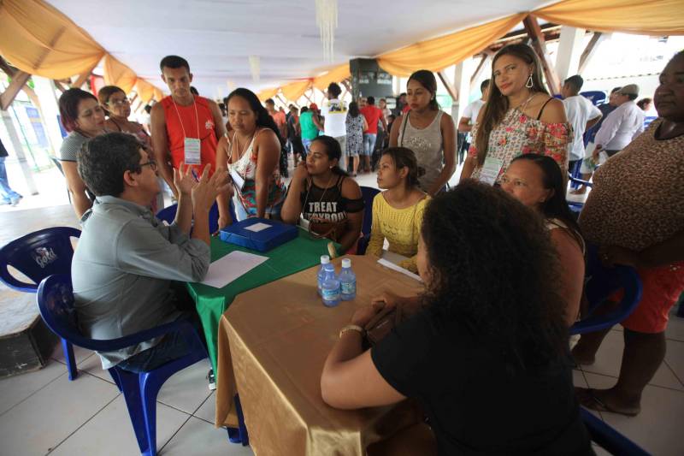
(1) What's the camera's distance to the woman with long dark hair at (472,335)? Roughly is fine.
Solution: 3 ft
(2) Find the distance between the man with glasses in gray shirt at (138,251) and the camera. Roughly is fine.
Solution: 4 ft
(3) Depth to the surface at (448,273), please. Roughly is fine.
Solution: 3 ft
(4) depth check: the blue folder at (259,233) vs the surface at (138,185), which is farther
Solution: The blue folder at (259,233)
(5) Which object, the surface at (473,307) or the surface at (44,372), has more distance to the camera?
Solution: The surface at (44,372)
